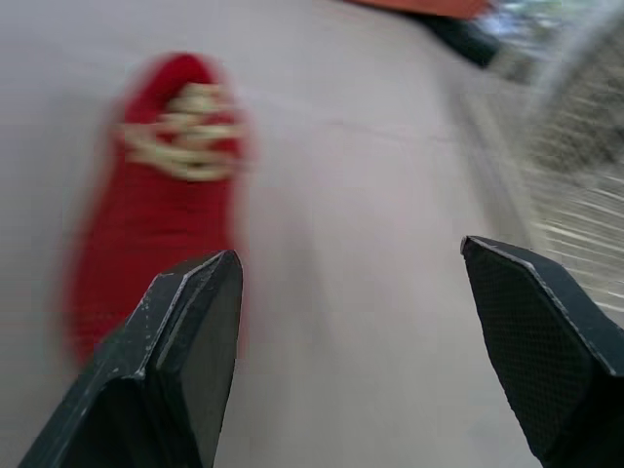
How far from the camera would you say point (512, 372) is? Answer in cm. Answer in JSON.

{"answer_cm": 7.7}

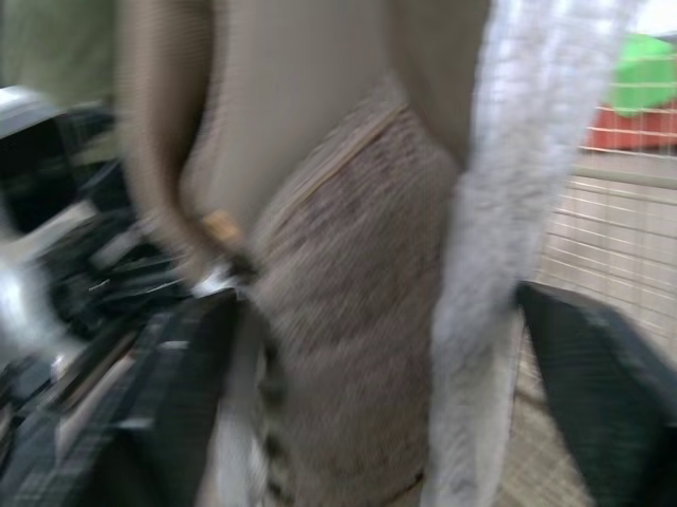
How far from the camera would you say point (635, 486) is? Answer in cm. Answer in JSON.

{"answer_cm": 6.3}

